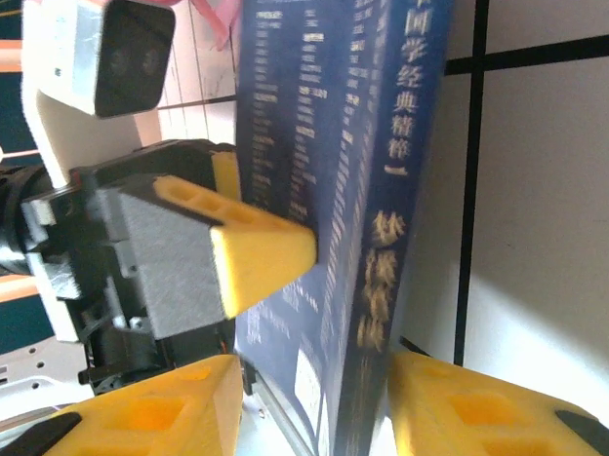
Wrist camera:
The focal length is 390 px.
how much behind pixel (549, 400) is pixel (73, 334)
A rough figure will do. about 9 cm
How far from the camera would you say pixel (545, 400) is? A rough figure will do. about 7 cm
From where this photo was taken, how far away is pixel (468, 244)? A rough figure will do. about 11 cm
